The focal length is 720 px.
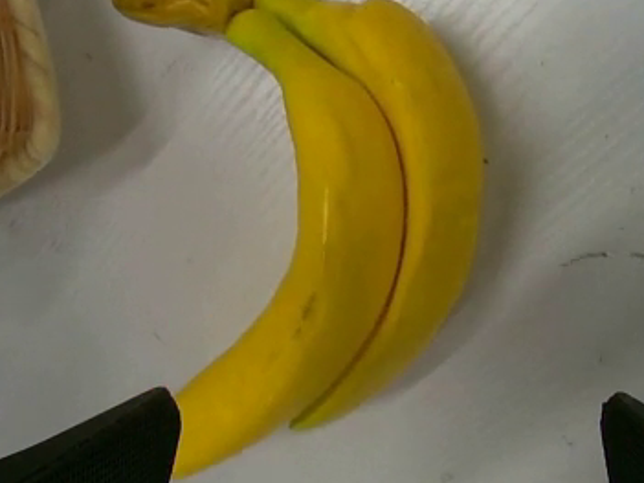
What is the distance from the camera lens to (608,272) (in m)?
0.23

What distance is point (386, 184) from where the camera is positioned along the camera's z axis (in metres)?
0.19

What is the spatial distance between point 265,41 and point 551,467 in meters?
0.18

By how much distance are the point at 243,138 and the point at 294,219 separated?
33 mm

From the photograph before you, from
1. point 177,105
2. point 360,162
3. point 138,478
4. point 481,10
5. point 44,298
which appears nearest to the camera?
point 138,478

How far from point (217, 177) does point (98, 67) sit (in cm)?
5.8

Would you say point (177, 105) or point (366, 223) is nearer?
point (366, 223)

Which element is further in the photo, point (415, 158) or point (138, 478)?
point (415, 158)

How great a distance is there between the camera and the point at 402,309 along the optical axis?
0.658 ft

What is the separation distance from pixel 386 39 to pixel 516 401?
0.451 ft

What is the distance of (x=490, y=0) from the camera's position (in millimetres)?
228

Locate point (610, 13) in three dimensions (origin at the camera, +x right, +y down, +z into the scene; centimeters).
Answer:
(8.7, -6.9, 21.7)

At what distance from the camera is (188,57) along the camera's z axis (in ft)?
0.88

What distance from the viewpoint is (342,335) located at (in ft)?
0.65

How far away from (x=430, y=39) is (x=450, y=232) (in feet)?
0.17

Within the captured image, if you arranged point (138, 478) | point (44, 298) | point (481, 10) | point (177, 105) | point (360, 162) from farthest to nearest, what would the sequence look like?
point (44, 298) > point (177, 105) > point (481, 10) > point (360, 162) > point (138, 478)

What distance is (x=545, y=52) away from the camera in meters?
0.23

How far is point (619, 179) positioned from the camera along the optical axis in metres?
0.23

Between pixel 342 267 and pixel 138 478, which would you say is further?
pixel 342 267

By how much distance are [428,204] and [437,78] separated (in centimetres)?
3.4

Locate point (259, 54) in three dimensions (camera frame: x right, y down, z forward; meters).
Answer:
(-0.016, -0.050, 0.206)

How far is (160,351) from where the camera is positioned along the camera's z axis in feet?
0.99

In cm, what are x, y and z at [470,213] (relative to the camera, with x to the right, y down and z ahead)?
(4.3, -0.8, 20.4)
